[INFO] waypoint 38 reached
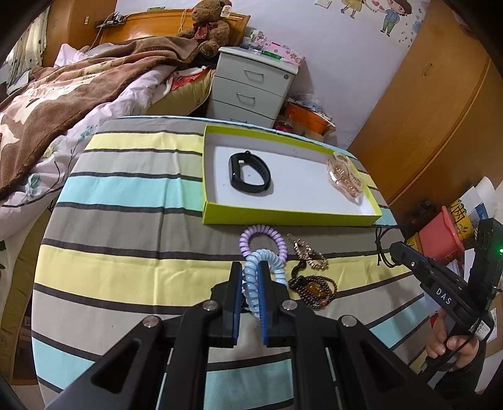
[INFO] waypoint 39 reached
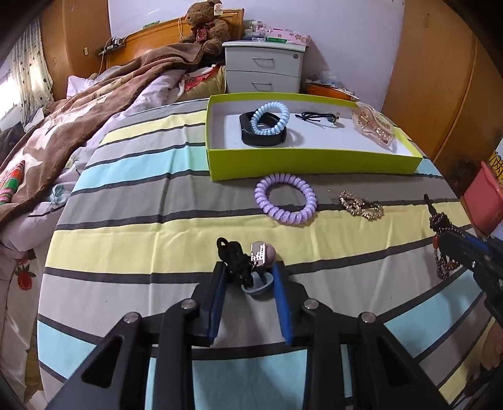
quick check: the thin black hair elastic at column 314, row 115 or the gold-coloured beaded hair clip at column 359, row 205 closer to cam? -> The gold-coloured beaded hair clip
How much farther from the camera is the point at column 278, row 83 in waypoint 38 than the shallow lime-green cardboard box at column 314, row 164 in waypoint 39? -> 0.605m
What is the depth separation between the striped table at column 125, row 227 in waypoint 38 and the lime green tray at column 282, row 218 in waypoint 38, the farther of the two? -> Approx. 0.043m
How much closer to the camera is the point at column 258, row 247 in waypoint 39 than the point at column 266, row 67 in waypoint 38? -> 0.595m
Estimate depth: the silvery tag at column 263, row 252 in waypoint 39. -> Approx. 0.121m
